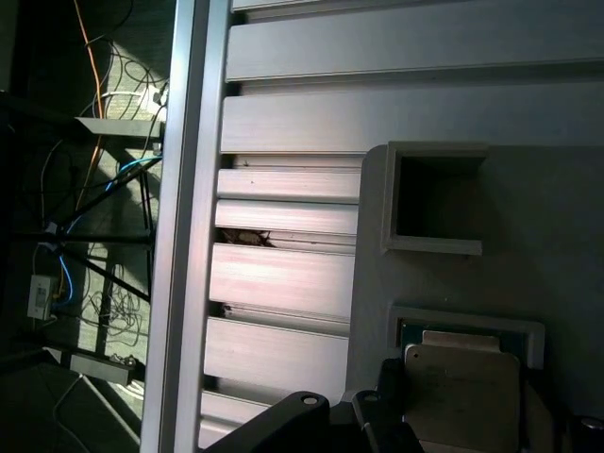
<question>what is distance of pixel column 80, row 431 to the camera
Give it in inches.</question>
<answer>Somewhere near 43.8 inches.</answer>
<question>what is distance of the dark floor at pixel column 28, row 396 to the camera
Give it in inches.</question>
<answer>Somewhere near 45.1 inches.</answer>
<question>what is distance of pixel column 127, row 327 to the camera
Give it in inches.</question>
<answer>Somewhere near 42.5 inches.</answer>
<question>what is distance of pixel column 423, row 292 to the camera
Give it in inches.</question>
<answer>Somewhere near 6.2 inches.</answer>
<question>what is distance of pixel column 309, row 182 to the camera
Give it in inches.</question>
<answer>Somewhere near 7.9 inches.</answer>
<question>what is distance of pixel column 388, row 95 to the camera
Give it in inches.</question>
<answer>Somewhere near 7.2 inches.</answer>
